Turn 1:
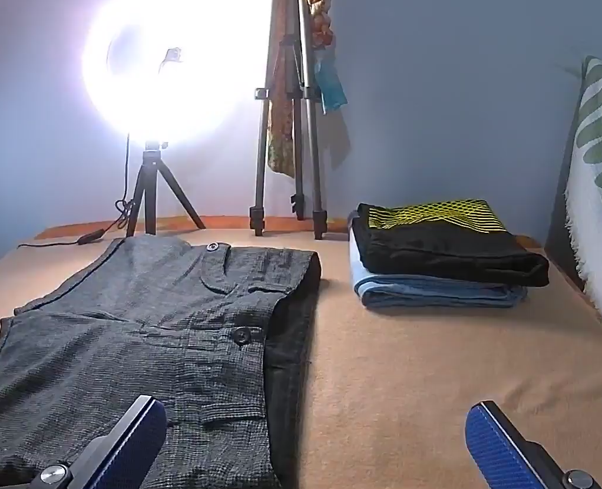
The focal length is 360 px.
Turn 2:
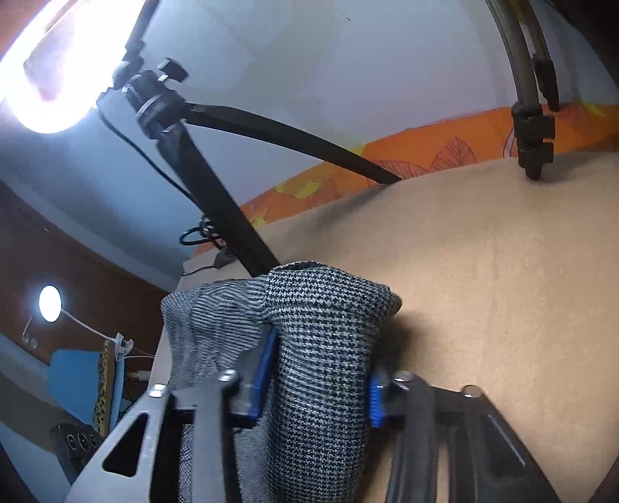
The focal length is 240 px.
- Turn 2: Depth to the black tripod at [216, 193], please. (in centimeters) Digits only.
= 13.1
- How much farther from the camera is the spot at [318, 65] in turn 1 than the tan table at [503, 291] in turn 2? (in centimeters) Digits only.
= 43.3
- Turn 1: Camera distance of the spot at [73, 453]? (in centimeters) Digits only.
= 20.7
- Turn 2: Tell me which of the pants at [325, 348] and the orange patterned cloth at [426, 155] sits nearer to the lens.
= pants
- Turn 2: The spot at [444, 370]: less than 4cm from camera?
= no
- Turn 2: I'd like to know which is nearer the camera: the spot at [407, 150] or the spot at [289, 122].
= spot at [407, 150]
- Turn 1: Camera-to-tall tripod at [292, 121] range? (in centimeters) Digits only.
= 61.7
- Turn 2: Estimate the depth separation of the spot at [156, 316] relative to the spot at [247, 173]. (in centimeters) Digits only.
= 90.9
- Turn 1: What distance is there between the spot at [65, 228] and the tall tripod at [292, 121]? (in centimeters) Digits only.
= 60.9
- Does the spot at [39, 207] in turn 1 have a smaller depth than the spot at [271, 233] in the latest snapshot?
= no
